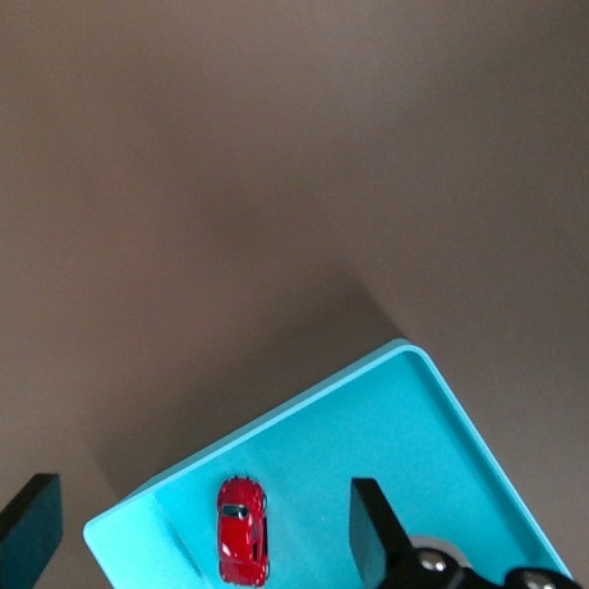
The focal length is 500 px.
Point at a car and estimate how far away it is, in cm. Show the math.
Location: (240, 501)
Endpoints: (240, 476), (244, 585)
Apparent size = √((244 - 240)² + (585 - 476)²) = 109 px
Actual size ≈ 8.3 cm
Depth = focal length · actual size / apparent size = 500 · 8.3 / 109 = 38.1 cm
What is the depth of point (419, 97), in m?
0.339
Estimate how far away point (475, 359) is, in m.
0.355
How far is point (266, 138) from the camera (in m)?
0.364
